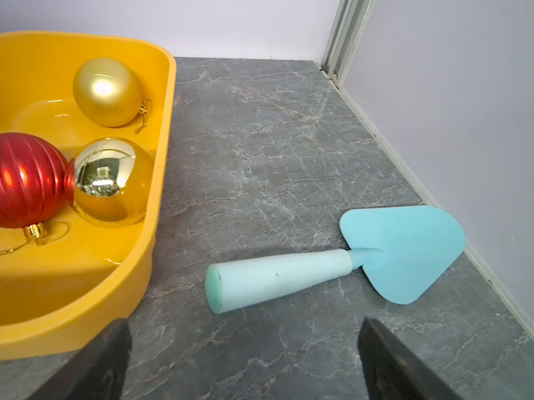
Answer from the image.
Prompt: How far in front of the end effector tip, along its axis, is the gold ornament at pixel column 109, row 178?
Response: I'd say 8.9cm.

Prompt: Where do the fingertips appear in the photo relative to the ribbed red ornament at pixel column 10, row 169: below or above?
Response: The fingertips appear below the ribbed red ornament at pixel column 10, row 169 in the photo.

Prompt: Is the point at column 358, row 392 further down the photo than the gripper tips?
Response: Yes.

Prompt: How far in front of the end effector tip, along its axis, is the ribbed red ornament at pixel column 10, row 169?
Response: I'd say 8.2cm.

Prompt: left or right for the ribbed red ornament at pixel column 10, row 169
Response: Left, I think.

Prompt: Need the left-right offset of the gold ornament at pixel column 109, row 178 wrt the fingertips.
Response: 8.5cm left, approximately.

